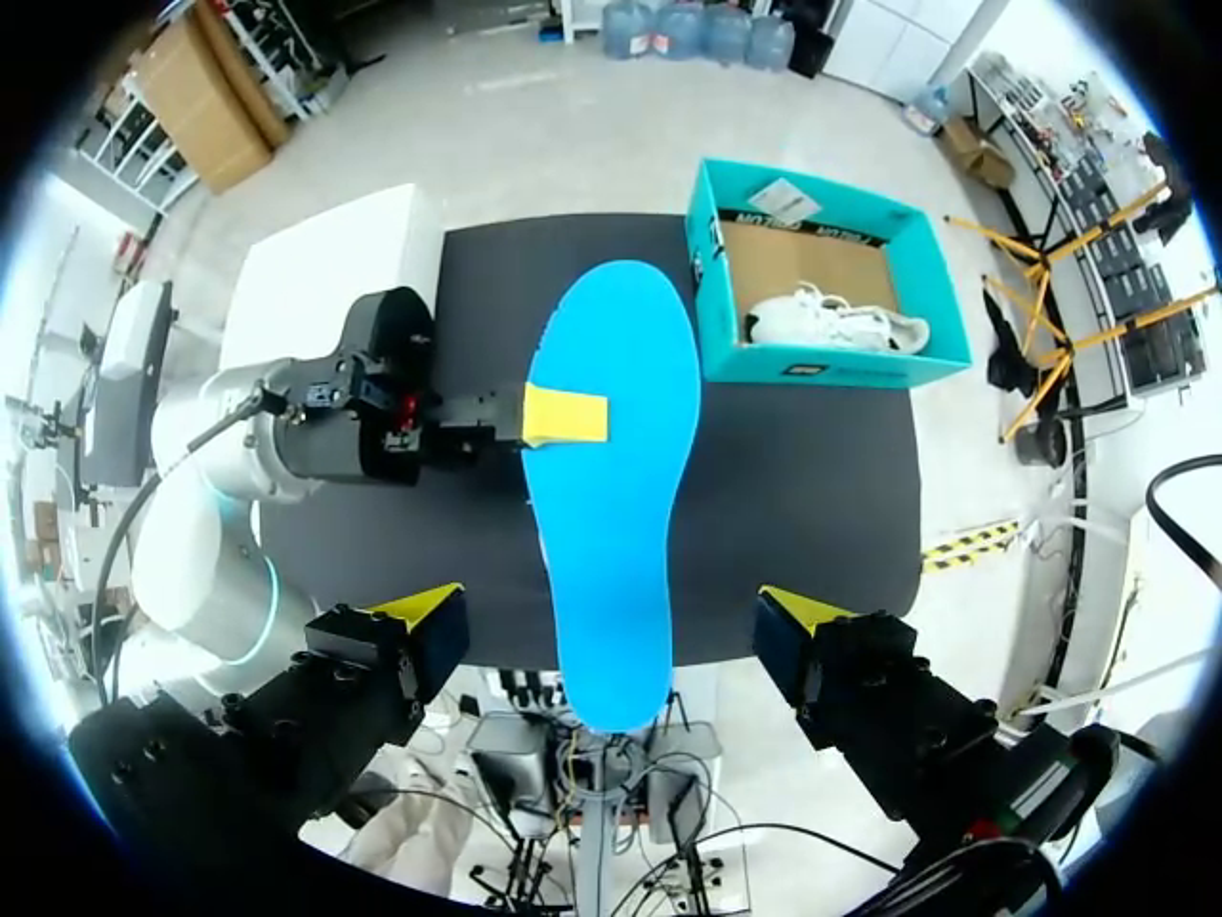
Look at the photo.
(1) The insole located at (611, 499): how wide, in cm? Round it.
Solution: 7
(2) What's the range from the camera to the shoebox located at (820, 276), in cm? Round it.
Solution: 57
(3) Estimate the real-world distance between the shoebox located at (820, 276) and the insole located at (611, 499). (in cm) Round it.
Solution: 60
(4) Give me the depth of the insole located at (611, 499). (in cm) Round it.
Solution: 19
